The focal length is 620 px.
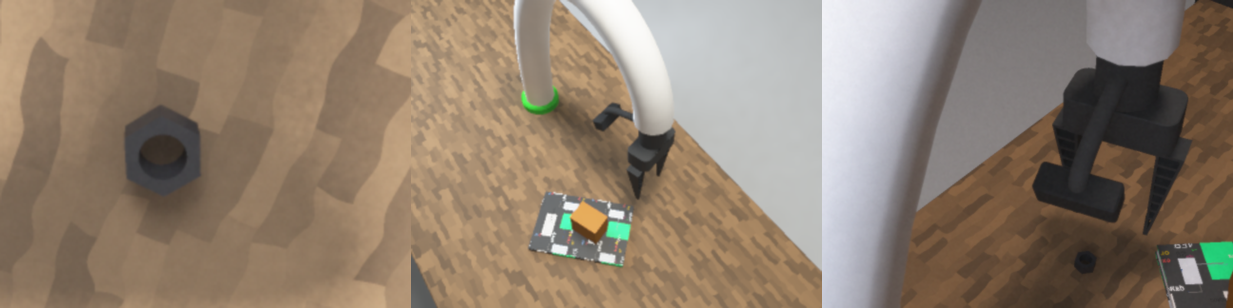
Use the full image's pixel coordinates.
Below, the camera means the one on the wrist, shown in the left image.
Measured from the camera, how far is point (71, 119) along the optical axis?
0.538 ft

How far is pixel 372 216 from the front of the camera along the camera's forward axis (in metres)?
0.182

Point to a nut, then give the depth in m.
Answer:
[173, 170], 0.166 m

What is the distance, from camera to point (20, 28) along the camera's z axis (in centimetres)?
15.4

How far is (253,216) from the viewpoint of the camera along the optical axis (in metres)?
0.179

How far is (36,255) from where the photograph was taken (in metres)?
0.178

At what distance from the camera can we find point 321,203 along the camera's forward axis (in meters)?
0.179

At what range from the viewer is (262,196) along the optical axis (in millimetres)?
177
